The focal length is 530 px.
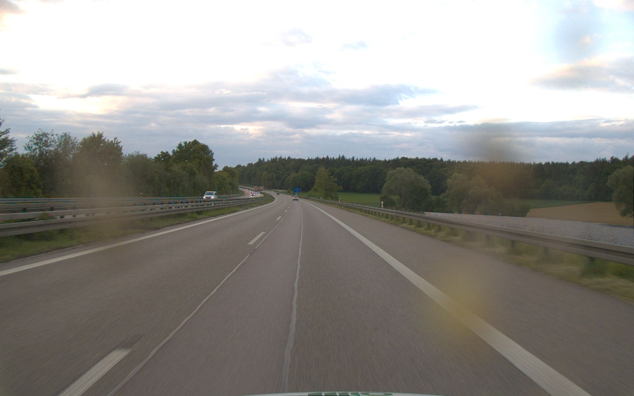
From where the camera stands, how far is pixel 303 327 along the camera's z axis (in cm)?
617

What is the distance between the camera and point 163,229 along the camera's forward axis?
23.1 meters

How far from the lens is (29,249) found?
1343cm

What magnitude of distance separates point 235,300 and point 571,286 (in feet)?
19.1

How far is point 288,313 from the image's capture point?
6930 mm

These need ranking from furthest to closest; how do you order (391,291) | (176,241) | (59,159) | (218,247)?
1. (59,159)
2. (176,241)
3. (218,247)
4. (391,291)

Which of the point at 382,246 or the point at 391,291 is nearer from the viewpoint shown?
the point at 391,291

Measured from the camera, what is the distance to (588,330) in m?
6.19

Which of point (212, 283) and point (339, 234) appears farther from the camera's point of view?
point (339, 234)

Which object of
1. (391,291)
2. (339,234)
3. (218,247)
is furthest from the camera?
(339,234)

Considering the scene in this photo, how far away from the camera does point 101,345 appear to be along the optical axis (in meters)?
5.34

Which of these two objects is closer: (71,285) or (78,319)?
(78,319)

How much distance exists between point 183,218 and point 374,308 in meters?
25.4

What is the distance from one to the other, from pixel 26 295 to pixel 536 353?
6934 millimetres

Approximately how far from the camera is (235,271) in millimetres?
10615

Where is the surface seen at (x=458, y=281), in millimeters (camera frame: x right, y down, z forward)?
(2465, 1498, 9654)

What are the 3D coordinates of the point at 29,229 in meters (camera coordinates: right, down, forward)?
(-7.90, 0.89, 14.40)

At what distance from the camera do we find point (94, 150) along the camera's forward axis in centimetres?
7434

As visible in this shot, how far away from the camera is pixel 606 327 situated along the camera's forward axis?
631 centimetres

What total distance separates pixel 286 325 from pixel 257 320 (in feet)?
1.40

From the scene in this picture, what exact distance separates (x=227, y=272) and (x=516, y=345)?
6.28m

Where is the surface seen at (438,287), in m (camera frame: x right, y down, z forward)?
(1.95, 1.50, 8.97)

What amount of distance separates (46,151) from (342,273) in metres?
56.2
